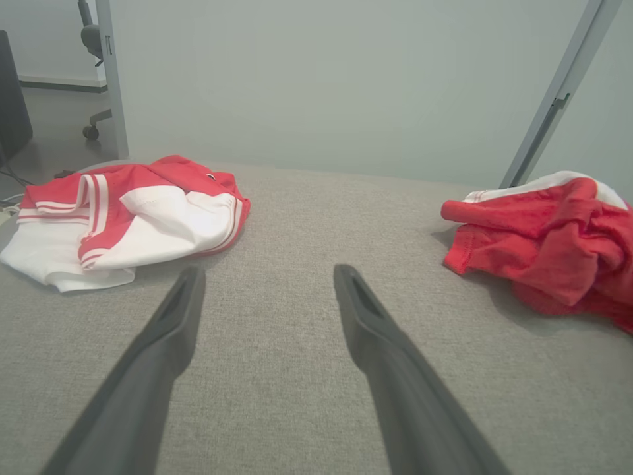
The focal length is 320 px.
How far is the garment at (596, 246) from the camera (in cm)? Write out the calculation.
Actual span ~ 10.2 cm
Opposite edges: (562, 314), (622, 198)
Apparent span = sqrt((622 - 562)**2 + (314 - 198)**2) = 131 px
Distance from the camera = focal length * actual span / apparent span = 320 * 10.2 / 131 = 24.9 cm
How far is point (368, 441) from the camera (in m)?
0.186
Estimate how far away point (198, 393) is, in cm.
19.7
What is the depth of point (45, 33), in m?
2.249
